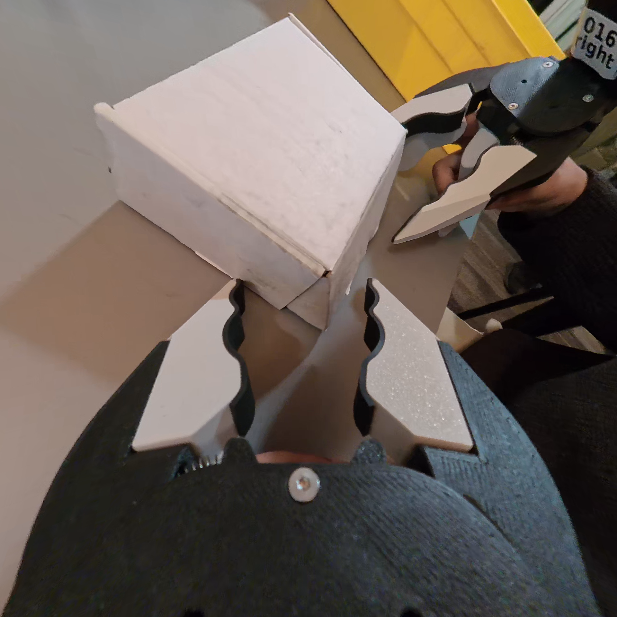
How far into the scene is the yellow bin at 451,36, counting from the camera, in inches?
10 in
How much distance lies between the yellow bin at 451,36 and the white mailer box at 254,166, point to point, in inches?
12 in
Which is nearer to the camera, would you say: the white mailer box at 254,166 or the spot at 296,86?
the white mailer box at 254,166
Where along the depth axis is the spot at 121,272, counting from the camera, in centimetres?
13 cm
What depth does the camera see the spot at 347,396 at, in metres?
0.16 m
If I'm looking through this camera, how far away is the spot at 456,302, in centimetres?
148 cm
